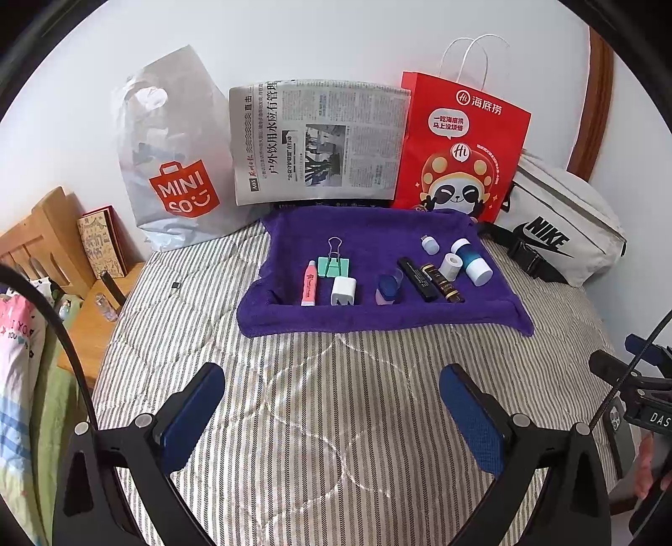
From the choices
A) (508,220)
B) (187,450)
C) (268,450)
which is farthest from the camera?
(508,220)

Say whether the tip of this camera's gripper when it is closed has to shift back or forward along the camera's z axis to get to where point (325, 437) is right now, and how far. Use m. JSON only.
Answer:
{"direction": "forward", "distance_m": 0.088}

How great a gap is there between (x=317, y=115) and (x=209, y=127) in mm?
159

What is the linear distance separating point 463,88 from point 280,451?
1.738 feet

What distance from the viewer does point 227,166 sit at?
1.010 ft

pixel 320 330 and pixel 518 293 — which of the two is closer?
pixel 320 330

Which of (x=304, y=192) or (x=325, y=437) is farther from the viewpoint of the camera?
(x=304, y=192)

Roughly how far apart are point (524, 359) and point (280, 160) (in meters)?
0.458

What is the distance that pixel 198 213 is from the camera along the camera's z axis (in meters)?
0.339

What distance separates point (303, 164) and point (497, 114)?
34.4 centimetres

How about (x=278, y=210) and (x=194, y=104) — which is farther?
(x=278, y=210)

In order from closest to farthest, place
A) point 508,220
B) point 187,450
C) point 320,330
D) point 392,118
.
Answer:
point 187,450 < point 320,330 < point 392,118 < point 508,220

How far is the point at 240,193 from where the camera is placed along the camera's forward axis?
0.326 meters

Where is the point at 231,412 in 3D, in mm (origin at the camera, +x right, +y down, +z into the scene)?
(-103, 123, 228)

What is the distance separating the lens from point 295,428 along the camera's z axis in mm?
223

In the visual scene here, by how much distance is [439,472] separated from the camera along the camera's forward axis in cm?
19.0

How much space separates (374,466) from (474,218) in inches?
18.17

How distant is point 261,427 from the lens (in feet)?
0.726

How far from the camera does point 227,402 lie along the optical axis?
235 millimetres

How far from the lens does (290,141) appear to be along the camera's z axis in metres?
0.344

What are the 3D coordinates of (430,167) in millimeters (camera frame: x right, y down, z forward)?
(165, -208, 374)

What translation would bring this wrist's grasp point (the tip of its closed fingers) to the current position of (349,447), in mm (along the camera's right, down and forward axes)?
(17, 113, 82)

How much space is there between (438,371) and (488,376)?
0.230 ft

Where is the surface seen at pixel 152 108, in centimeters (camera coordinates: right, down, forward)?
(-21.1, -21.5, 18.9)

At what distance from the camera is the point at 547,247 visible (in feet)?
1.237

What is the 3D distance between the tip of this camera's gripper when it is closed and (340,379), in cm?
14.4

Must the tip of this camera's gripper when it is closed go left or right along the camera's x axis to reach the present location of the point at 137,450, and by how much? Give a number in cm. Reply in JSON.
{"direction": "left", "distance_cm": 5.6}
